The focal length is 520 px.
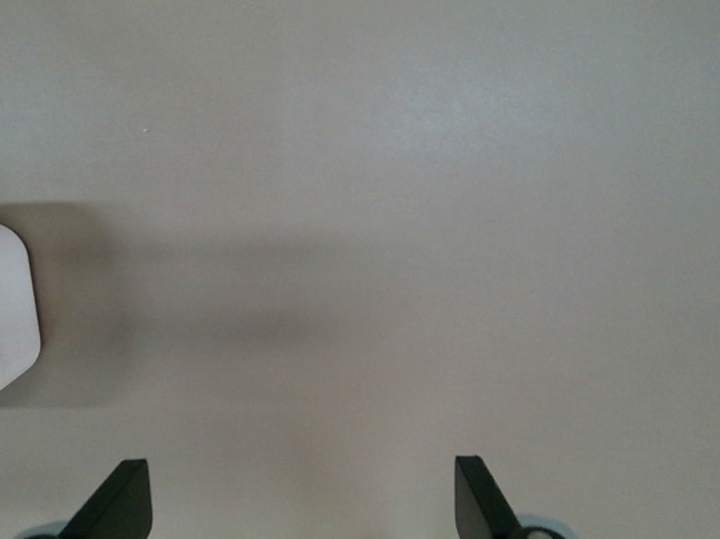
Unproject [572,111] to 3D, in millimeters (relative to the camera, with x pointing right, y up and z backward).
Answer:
(235, 175, -584)

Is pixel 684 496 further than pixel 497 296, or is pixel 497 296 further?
pixel 684 496

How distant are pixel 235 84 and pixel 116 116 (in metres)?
0.146

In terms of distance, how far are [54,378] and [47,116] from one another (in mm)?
334

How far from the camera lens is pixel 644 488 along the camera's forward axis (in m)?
0.679

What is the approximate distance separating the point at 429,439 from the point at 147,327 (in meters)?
0.389

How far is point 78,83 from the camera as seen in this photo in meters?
0.583

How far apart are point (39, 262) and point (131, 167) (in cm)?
17.4

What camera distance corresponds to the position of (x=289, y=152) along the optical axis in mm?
597

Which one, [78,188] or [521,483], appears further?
[521,483]

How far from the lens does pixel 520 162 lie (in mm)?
596

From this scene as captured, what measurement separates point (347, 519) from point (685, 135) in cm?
62.9

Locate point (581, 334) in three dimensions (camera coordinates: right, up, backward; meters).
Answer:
(0.269, -0.079, -0.637)

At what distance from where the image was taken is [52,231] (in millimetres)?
619

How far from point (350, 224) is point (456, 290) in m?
0.149

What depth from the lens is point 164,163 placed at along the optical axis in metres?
0.601

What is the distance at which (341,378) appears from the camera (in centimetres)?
65.3

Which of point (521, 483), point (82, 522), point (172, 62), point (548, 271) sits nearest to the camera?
point (82, 522)

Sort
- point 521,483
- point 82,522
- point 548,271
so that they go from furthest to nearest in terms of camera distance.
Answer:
1. point 521,483
2. point 548,271
3. point 82,522

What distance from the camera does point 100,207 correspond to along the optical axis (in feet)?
2.009

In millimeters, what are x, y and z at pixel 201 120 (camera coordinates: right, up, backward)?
(-184, 172, -591)

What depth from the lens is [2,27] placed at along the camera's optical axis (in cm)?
57.2
